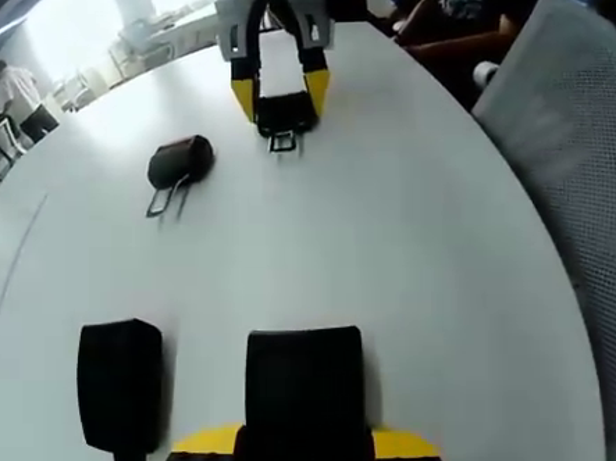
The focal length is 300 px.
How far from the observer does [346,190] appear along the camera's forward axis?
21.7 cm

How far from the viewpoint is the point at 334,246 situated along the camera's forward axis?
0.617 feet

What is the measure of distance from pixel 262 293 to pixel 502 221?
180 mm

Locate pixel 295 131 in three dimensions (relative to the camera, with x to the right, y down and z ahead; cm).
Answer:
(-1.1, -9.4, 26.5)

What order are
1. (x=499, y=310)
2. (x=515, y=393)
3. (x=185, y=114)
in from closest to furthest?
(x=515, y=393) → (x=499, y=310) → (x=185, y=114)

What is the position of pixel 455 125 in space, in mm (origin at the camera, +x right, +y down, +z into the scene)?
(147, -112, 260)

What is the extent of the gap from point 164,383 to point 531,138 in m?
0.346

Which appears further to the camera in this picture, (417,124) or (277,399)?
(417,124)

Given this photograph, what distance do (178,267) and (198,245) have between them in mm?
22

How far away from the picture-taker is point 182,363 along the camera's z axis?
152mm

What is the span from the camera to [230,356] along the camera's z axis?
15.2cm

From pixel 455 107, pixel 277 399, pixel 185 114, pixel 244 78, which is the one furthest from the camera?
pixel 185 114

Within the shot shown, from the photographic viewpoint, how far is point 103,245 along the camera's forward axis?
0.735 feet

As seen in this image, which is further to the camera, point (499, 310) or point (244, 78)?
point (244, 78)

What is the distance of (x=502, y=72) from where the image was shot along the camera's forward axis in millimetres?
211

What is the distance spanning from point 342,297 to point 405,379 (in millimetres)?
59

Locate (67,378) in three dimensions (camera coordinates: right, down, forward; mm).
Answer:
(-190, 104, 150)

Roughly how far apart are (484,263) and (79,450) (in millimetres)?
313

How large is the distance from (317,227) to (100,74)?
14.762ft

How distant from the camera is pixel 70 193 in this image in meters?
0.299

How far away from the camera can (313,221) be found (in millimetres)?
202

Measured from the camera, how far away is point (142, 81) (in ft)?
1.736

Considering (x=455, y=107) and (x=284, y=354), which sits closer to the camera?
(x=284, y=354)
